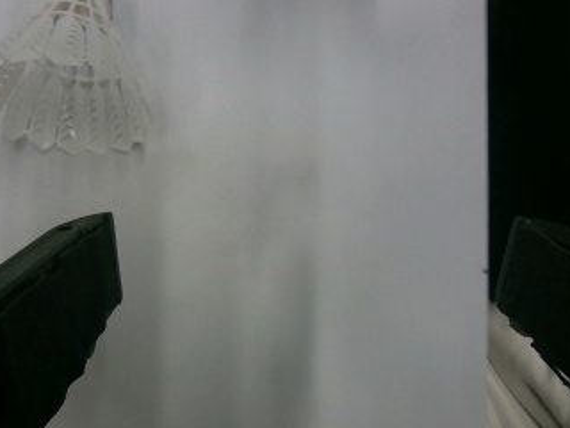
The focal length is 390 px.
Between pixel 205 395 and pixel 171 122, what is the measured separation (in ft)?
0.42

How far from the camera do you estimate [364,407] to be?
18.9 cm

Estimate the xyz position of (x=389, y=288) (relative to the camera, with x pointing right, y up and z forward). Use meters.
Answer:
(0.051, -0.036, 0.192)

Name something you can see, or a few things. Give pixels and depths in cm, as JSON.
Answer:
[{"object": "shuttlecock", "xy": [63, 88], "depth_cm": 17.4}]

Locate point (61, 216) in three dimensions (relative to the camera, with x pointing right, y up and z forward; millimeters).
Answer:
(-102, -1, 173)

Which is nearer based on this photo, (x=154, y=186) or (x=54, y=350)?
(x=54, y=350)

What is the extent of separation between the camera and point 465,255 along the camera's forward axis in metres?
0.20

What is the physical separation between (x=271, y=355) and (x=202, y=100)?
4.95 inches

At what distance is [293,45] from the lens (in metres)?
0.19

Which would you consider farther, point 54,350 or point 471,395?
point 471,395

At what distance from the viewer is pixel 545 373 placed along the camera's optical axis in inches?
8.88

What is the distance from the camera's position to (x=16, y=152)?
0.561 ft

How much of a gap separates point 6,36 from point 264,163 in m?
0.13

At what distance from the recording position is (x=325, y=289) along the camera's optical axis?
0.617 feet

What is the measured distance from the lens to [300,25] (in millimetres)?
190

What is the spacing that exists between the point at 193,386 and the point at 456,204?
15.6 cm

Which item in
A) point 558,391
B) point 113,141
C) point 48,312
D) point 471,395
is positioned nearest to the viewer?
point 48,312

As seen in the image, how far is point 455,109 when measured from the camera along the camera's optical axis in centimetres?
19.9
